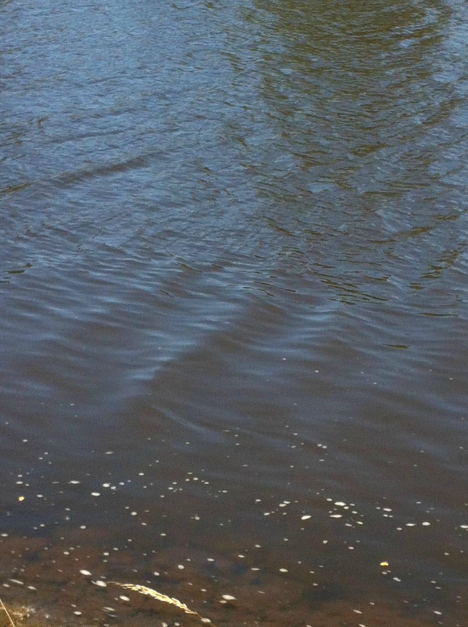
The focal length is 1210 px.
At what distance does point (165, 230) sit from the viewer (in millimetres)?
12824

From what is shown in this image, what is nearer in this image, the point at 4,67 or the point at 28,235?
the point at 28,235

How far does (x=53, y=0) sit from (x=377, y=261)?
18630 mm

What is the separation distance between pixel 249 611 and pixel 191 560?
0.64m

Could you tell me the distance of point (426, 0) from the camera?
86.8 ft

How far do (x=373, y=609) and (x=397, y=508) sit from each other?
1.15 meters

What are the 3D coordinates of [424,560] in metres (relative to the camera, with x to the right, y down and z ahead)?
(1.10, 1.43, 6.94)

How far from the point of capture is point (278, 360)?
9565 mm

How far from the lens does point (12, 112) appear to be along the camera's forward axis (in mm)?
18007

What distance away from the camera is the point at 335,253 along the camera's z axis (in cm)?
1190

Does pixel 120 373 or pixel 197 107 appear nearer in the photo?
pixel 120 373

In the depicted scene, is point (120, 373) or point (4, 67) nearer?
point (120, 373)

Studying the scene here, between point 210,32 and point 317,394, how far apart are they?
631 inches

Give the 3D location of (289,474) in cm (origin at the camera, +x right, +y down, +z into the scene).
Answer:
(36, 106, 793)

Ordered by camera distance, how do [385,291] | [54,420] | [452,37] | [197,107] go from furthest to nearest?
1. [452,37]
2. [197,107]
3. [385,291]
4. [54,420]

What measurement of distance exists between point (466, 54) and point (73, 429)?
1462 centimetres

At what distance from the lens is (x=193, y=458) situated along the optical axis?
816 cm

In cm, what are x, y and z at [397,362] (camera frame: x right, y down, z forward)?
(128, 38, 943)

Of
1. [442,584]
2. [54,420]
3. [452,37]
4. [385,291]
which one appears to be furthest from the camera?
[452,37]

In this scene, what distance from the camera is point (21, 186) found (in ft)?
47.5

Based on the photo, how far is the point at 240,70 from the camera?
66.6 ft

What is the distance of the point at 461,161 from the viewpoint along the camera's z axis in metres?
14.9

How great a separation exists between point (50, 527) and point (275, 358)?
2.81 meters
